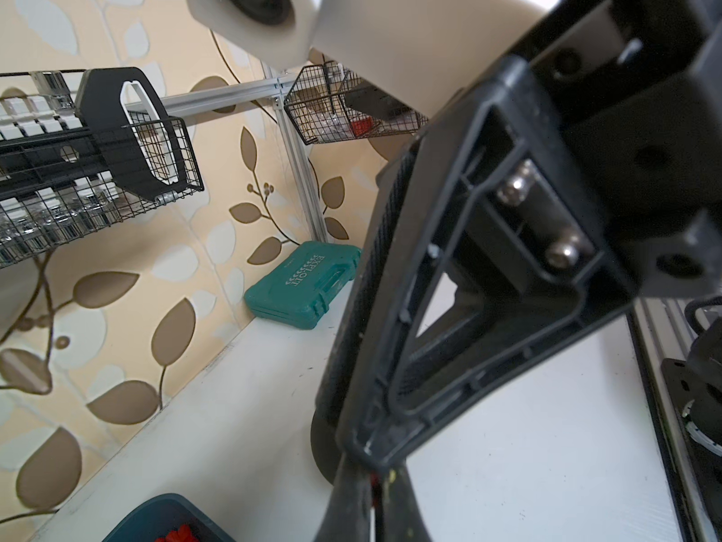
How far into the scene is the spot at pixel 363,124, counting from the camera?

Roughly 21.7 inches from the viewpoint.

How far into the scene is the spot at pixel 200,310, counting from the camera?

Roughly 24.1 inches from the viewpoint.

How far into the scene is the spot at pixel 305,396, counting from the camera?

Roughly 19.6 inches from the viewpoint.

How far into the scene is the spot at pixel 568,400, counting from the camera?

Roughly 15.7 inches from the viewpoint.

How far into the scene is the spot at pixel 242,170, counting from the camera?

Roughly 26.3 inches from the viewpoint.

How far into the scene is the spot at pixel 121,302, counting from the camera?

Roughly 19.5 inches from the viewpoint.

